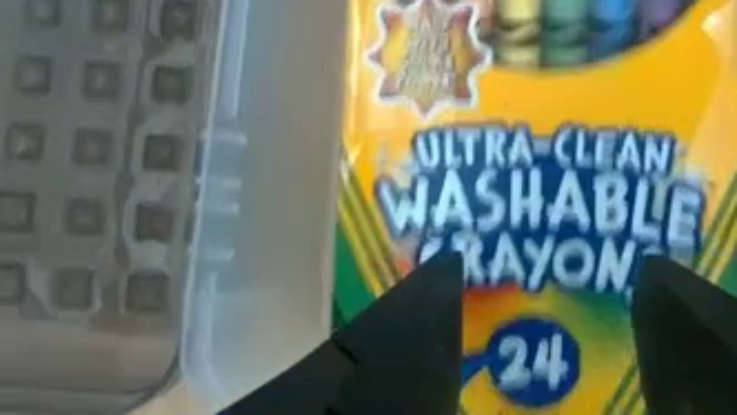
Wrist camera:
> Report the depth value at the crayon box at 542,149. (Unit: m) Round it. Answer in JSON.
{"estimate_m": 0.12}
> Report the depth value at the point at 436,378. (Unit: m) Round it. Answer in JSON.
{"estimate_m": 0.08}
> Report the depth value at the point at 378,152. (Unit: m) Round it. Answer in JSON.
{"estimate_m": 0.13}
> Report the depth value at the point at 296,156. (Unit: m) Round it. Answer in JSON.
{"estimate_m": 0.15}
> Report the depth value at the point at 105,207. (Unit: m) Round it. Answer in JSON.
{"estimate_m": 0.19}
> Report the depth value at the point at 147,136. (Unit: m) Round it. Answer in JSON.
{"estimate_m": 0.19}
